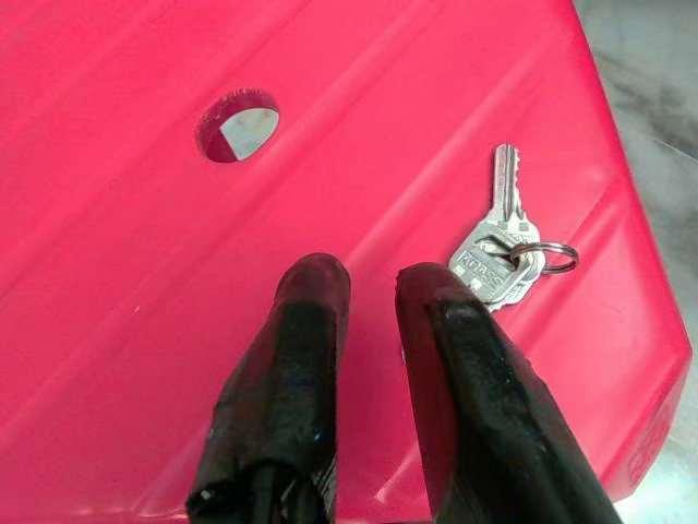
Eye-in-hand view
(1) What's the as-the-crow-flies distance from the point at <157, 133> to the point at <44, 379> in centimetres?
Solution: about 8.8 centimetres
(2) As seen in the photo, which lies farther from the camera: the point at <157, 133> or the point at <44, 379>?
Solution: the point at <157, 133>
(3) Tell me the distance from the viewpoint to the point at <458, 261>. Measure in centimetres.
Solution: about 12.3 centimetres
